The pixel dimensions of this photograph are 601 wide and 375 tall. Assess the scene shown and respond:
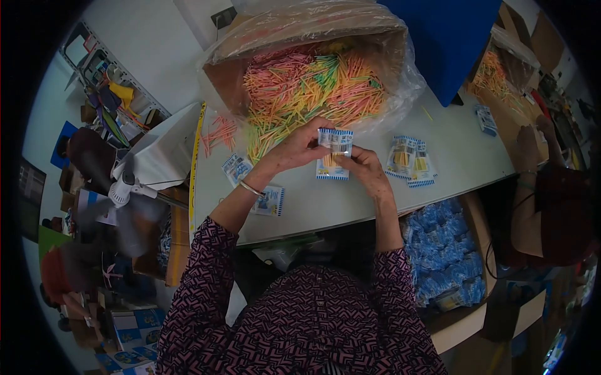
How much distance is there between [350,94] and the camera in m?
0.446

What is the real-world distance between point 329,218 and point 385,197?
136mm

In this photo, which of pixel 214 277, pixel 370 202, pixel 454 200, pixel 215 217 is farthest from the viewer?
pixel 454 200

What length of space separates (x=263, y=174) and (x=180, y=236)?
771mm

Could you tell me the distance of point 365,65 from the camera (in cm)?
42.5

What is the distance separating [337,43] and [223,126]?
0.457m

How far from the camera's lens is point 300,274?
1.385ft

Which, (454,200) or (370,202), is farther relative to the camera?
(454,200)

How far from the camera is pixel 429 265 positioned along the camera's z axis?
0.462 m

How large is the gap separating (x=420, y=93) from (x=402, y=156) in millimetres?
168

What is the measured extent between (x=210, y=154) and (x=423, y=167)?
1.853 ft

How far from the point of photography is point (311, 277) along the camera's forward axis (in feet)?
1.361

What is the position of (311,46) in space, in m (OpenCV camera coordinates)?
(-0.009, -0.508, 0.509)

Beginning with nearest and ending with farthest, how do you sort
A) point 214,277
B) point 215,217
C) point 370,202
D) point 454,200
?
1. point 214,277
2. point 215,217
3. point 370,202
4. point 454,200

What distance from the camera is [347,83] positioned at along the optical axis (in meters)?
0.443

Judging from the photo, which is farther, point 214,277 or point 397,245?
point 397,245

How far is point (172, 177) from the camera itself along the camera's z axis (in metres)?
0.658

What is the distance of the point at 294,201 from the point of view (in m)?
0.424

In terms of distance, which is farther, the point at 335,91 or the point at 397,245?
the point at 335,91

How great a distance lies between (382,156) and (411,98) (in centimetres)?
16.9

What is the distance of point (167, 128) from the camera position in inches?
24.07

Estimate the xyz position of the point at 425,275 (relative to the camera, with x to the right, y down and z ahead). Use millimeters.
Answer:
(325, 232, 456)

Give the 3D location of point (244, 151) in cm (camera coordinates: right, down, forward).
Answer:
(-17.6, -11.2, 45.7)
